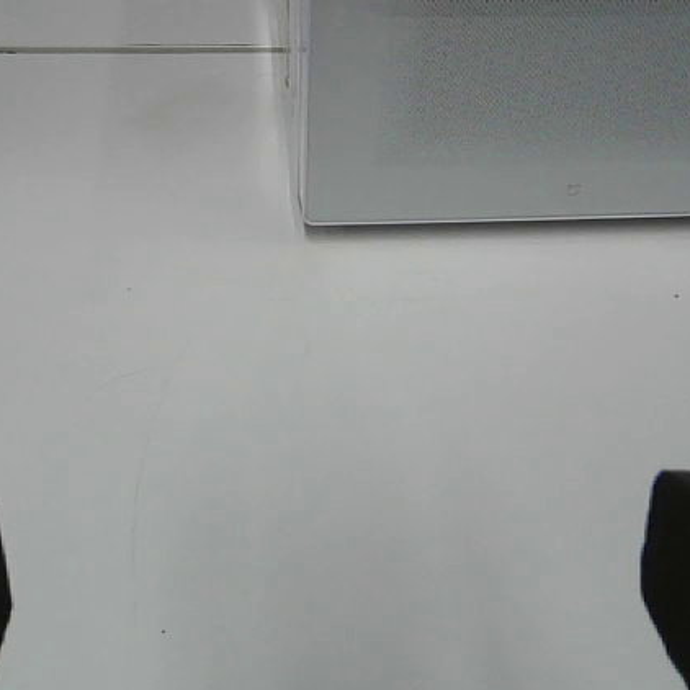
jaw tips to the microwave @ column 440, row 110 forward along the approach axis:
38.8 cm
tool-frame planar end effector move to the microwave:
7.1 cm to the right, 3.9 cm up
